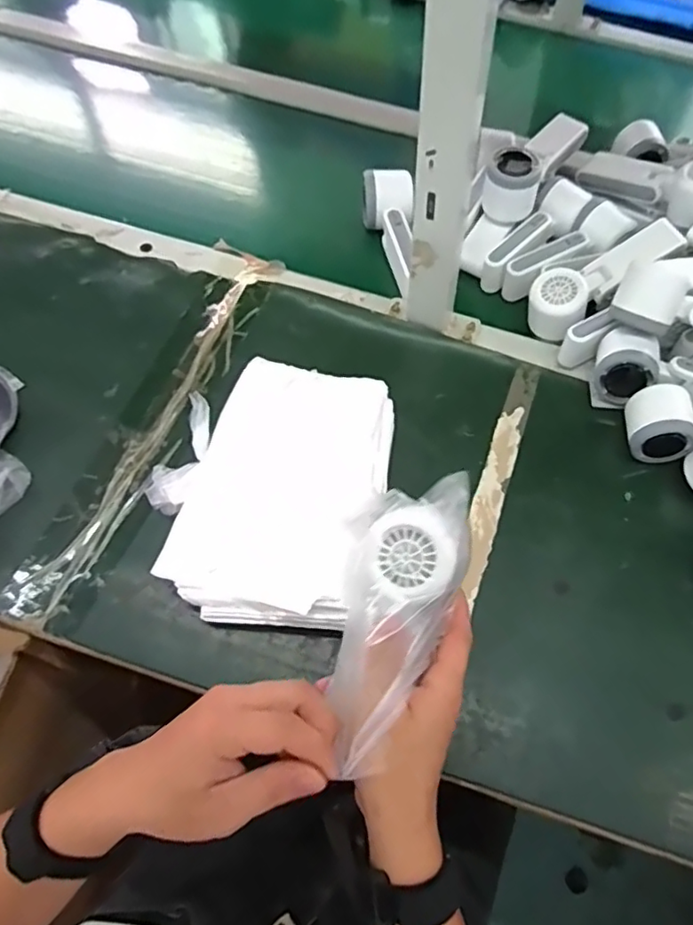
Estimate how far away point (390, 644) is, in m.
0.32
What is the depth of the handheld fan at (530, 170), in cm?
64.4
